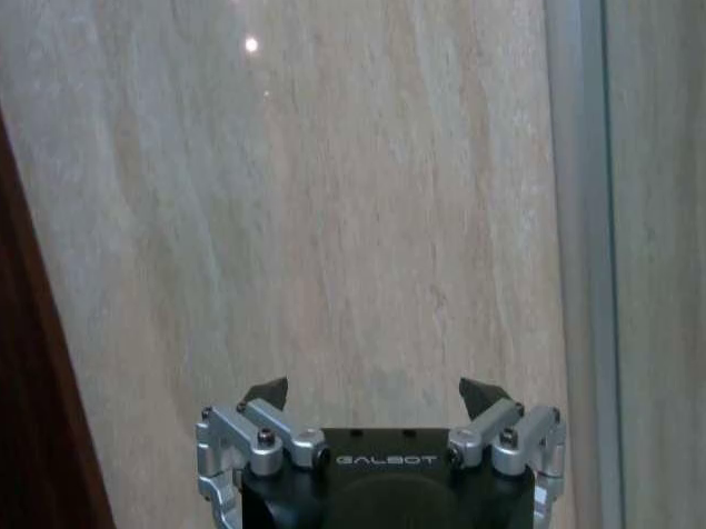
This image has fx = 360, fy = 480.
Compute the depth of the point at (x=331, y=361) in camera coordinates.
33.6 cm
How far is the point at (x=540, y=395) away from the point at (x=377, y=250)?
20.0 cm
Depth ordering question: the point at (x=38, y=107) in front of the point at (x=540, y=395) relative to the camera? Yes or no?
Yes
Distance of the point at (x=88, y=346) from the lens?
31.5 cm
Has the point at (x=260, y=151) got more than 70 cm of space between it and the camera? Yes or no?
No
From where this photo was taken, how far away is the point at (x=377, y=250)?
32.8 cm
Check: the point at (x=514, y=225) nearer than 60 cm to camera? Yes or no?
Yes
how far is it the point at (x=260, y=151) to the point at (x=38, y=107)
17.6 cm
